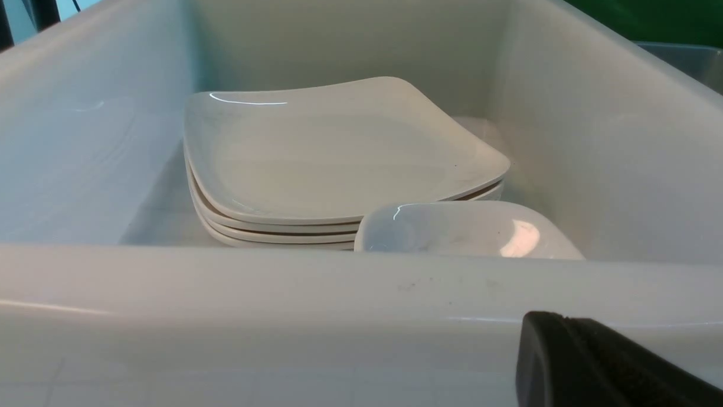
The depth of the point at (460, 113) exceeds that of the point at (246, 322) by 492mm.
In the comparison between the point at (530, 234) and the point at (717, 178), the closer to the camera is the point at (717, 178).
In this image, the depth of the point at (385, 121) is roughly 514mm.
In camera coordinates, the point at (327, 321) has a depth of 132mm.
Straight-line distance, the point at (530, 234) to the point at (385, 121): 236mm.
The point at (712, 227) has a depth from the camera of 265mm.
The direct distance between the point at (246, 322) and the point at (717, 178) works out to 248mm.
